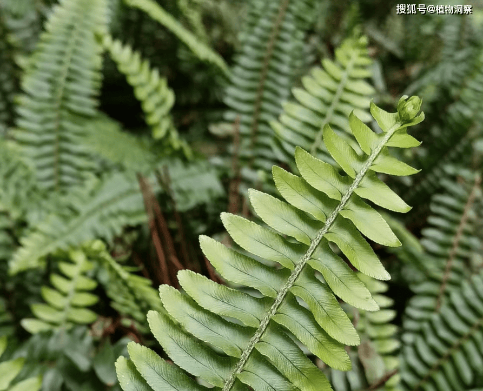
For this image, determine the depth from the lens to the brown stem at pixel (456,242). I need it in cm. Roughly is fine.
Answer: 64
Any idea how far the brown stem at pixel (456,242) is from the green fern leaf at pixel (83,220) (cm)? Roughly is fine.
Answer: 37
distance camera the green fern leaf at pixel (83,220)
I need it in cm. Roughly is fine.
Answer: 58
